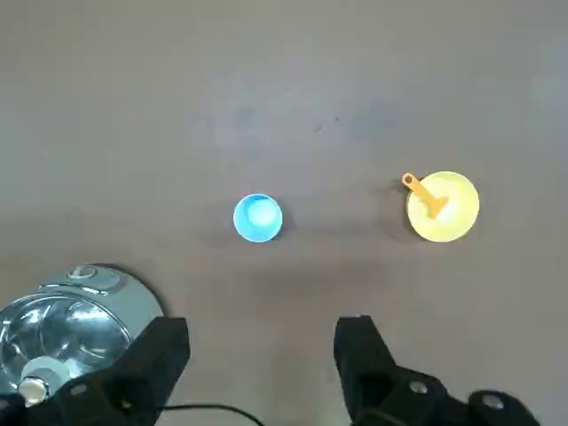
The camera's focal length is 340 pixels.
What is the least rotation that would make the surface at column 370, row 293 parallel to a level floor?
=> approximately 0 degrees
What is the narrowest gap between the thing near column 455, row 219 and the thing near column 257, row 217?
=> approximately 217 millimetres
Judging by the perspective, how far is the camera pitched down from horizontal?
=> approximately 82 degrees
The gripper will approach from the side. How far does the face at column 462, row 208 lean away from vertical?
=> approximately 23 degrees
